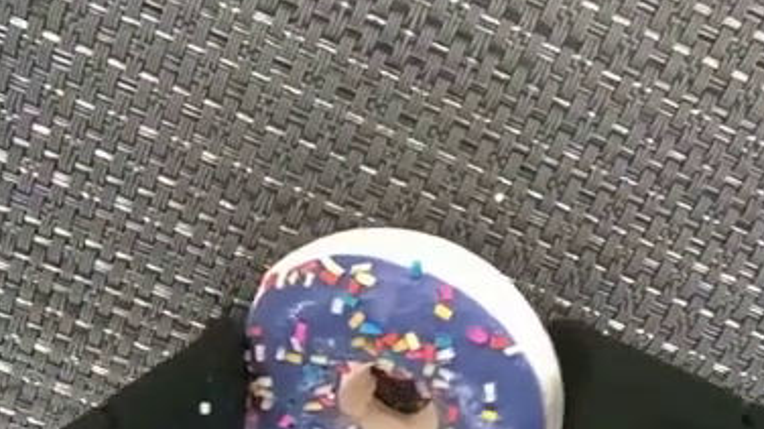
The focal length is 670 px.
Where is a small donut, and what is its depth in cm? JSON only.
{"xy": [405, 391], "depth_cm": 9.6}
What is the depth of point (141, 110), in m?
0.103
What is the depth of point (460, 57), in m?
0.101
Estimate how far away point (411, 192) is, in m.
0.106
